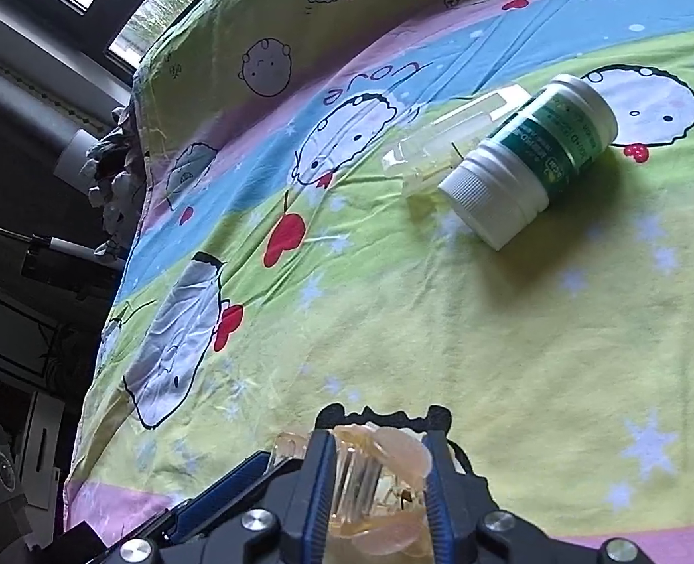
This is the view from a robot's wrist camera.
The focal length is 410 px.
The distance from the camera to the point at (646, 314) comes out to 110 mm.
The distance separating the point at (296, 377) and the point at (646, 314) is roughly 160 mm.
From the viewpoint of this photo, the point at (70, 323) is 1955 mm away.
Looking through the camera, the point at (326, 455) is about 101 mm away.
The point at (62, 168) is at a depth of 954 mm.
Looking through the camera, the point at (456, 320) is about 161 mm away.
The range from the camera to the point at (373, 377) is 175 mm.
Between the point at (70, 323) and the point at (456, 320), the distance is 2440 mm.
